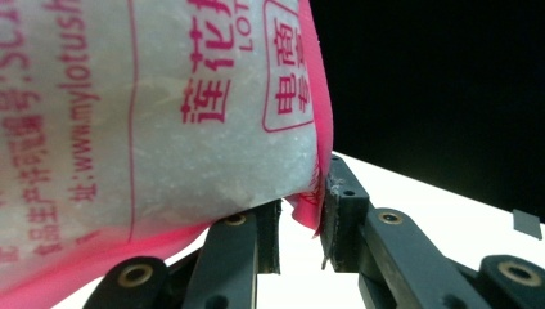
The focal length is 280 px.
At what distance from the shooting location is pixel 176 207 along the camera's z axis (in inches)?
2.54

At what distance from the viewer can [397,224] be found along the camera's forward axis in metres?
0.070

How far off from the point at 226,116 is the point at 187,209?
0.078 ft

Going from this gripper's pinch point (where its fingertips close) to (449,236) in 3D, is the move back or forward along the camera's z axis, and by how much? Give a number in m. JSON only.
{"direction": "forward", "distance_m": 0.153}

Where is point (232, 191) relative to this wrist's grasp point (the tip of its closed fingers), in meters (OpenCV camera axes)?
(-0.020, 0.002, -0.044)

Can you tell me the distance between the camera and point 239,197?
0.233 ft

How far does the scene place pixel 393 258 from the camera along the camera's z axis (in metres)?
0.059

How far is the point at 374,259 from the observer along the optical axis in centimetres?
7.2

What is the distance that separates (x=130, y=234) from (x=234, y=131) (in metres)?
0.033

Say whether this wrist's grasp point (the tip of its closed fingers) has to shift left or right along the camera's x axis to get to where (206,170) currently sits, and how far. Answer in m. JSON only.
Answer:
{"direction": "left", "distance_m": 0.025}

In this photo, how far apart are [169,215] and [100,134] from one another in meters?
0.023

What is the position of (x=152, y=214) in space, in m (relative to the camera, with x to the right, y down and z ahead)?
(-0.027, 0.013, 0.062)

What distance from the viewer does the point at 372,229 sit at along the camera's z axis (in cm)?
7.1

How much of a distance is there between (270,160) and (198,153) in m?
0.019

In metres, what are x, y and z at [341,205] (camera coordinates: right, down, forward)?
(0.018, 0.014, 0.075)

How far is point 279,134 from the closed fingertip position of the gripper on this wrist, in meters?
0.045

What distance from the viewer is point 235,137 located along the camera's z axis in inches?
2.57

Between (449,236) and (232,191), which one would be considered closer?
(232,191)

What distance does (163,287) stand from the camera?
55 millimetres

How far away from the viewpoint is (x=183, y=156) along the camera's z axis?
61 millimetres

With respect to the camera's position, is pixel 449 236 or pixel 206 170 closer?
pixel 206 170

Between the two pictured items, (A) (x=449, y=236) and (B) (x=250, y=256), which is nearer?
(B) (x=250, y=256)

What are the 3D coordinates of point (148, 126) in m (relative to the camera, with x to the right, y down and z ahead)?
(-0.025, -0.006, 0.056)
